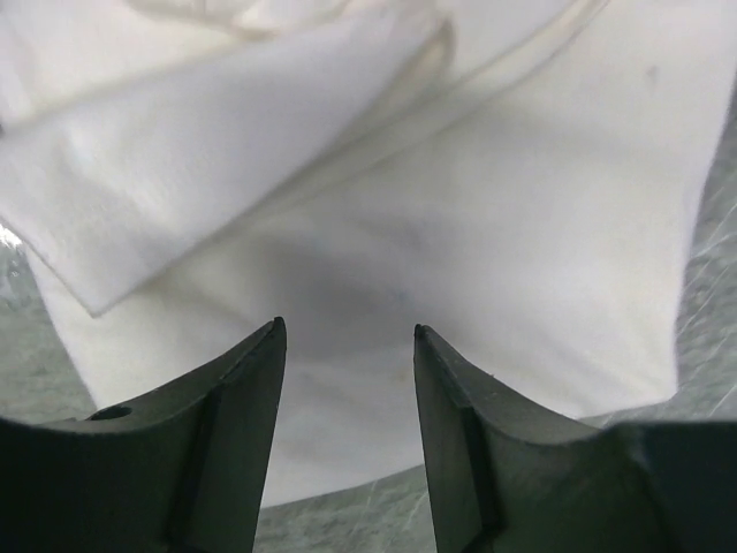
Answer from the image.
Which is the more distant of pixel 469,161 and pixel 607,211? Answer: pixel 607,211
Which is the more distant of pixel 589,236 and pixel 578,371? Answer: pixel 578,371
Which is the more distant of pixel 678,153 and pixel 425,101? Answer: pixel 678,153
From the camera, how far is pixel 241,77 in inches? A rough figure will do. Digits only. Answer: 5
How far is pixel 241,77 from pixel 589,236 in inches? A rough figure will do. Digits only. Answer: 6
